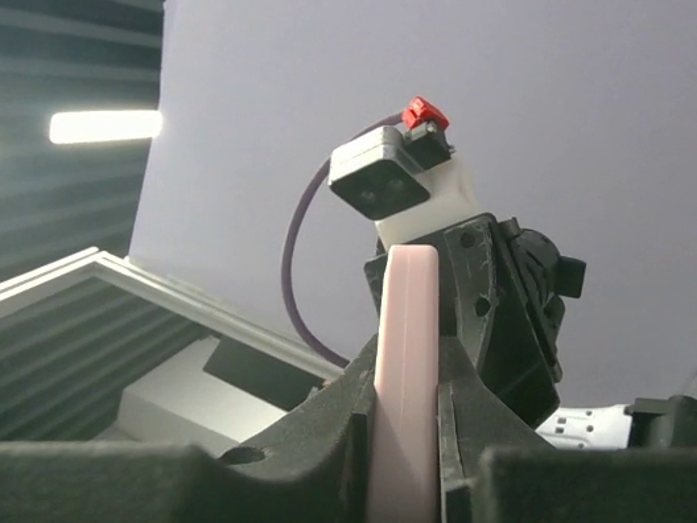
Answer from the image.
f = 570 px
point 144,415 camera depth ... 144 inches
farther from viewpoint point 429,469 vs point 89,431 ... point 89,431
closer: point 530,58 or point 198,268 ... point 530,58
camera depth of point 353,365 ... 5 inches
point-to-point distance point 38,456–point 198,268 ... 37 inches
